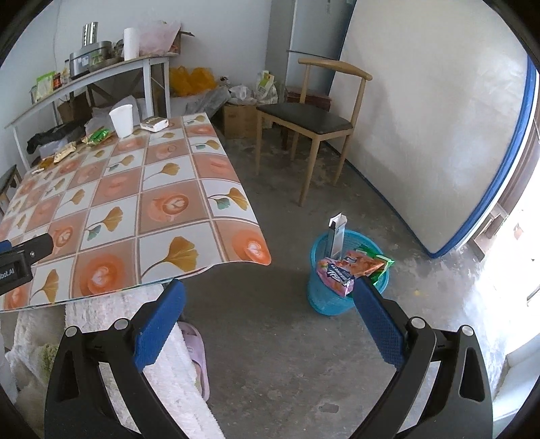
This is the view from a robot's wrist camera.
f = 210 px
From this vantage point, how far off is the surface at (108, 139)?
approx. 457 mm

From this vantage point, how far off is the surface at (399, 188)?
approx. 1037 mm

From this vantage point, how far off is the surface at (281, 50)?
approx. 1377 mm

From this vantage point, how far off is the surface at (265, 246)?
approx. 275 mm

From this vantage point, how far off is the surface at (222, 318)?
approx. 628 mm

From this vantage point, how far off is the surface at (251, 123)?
approx. 1544 mm

